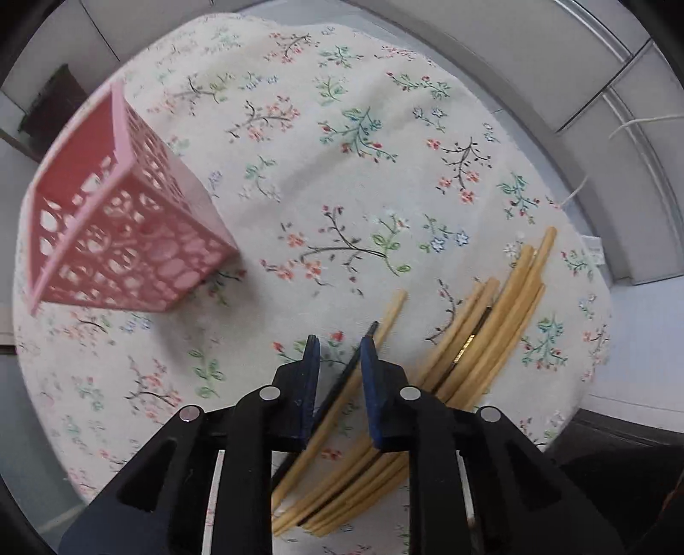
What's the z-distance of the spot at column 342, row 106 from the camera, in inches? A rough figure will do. 6 in
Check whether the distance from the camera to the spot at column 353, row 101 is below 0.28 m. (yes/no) yes
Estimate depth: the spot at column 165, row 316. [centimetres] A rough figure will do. 14 cm
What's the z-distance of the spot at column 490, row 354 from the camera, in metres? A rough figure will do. 0.14 m
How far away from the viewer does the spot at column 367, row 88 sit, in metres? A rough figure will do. 0.16 m
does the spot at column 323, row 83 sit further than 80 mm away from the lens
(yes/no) yes
